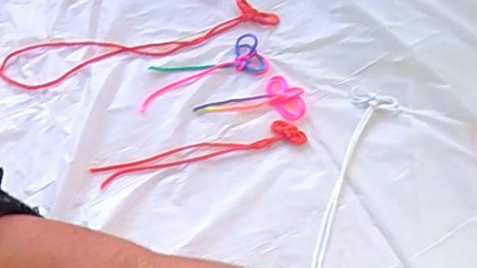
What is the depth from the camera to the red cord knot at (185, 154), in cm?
37.1
